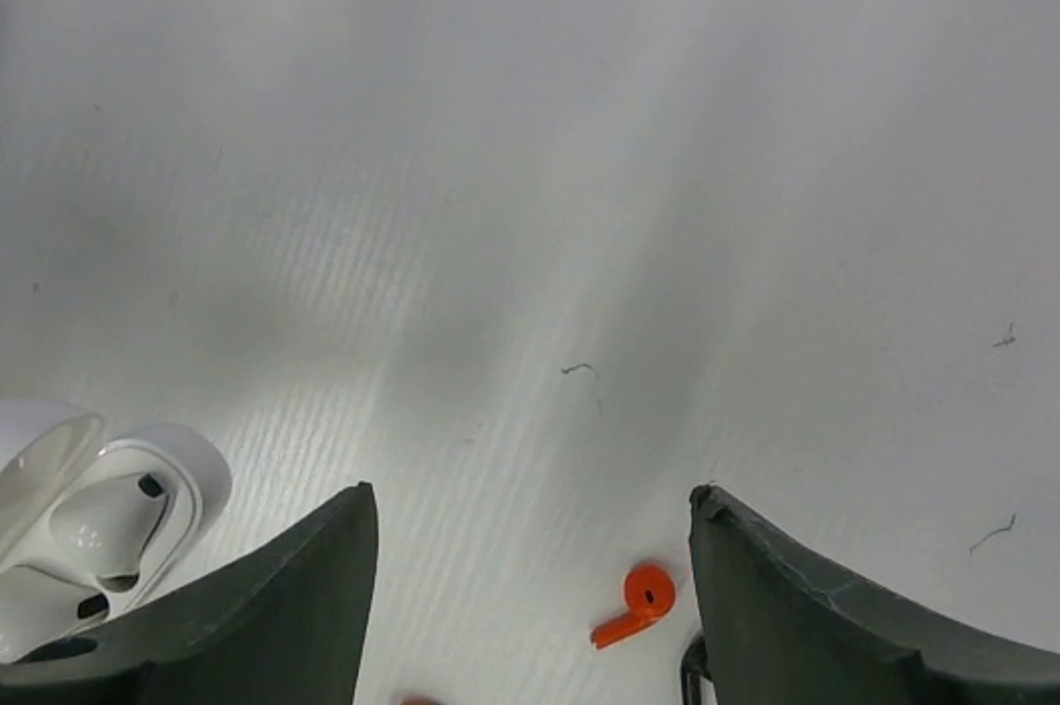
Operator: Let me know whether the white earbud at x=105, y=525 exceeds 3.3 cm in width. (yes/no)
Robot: no
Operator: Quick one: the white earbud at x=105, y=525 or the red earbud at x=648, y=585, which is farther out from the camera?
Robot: the red earbud
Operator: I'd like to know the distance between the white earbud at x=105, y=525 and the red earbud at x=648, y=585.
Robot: ~15.7 cm
